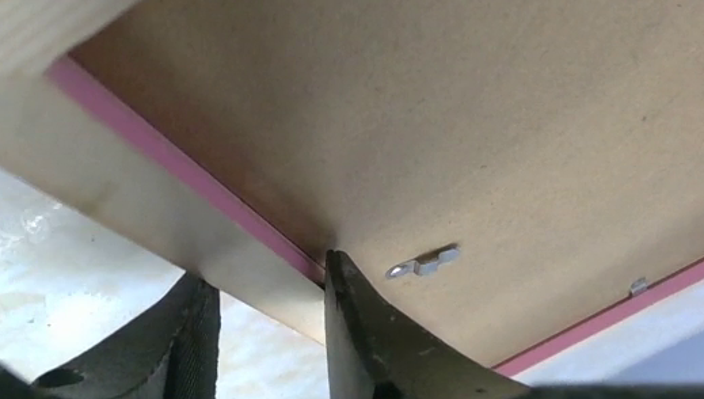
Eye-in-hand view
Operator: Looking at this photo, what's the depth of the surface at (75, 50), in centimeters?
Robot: 8.4cm
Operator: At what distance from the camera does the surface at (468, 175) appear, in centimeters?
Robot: 16.1cm
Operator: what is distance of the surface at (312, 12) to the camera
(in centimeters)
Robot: 9.7cm
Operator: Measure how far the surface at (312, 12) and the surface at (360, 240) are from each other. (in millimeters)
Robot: 81mm
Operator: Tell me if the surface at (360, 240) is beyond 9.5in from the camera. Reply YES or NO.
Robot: NO
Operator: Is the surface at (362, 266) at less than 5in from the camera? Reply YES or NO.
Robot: NO
